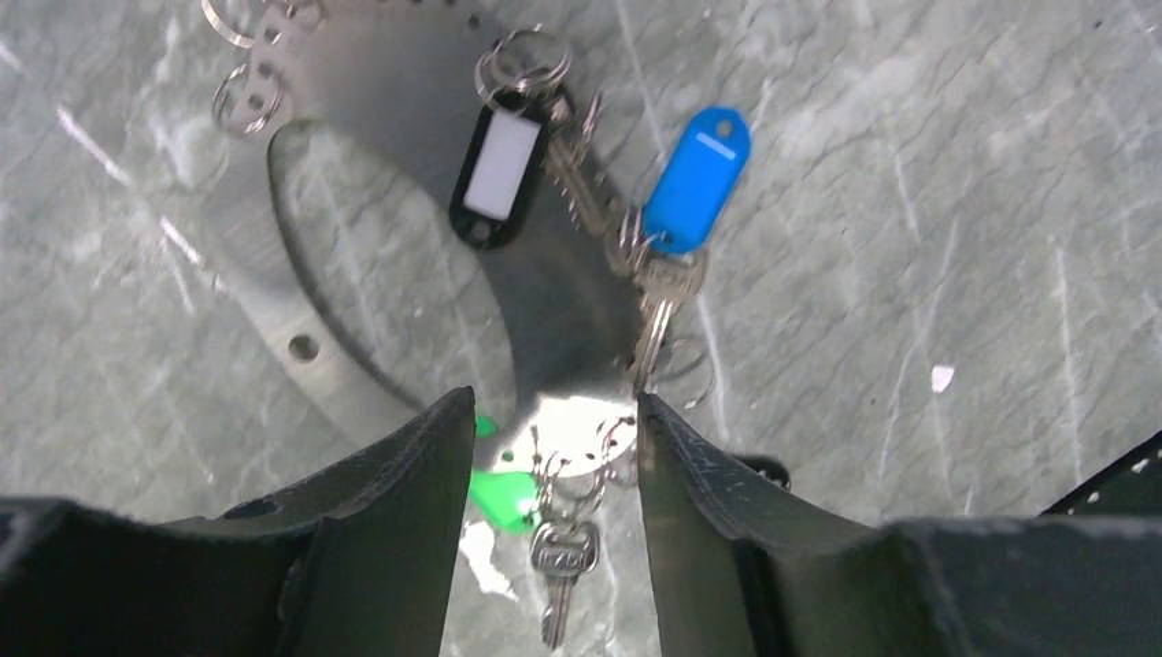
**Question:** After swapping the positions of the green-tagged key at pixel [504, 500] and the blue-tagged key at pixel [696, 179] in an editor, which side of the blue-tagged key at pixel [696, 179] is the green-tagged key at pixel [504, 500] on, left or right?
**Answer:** right

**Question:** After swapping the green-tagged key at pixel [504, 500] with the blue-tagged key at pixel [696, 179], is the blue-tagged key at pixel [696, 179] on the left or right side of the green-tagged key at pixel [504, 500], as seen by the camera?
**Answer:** left

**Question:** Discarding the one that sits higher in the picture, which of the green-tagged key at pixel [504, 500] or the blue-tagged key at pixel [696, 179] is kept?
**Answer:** the green-tagged key

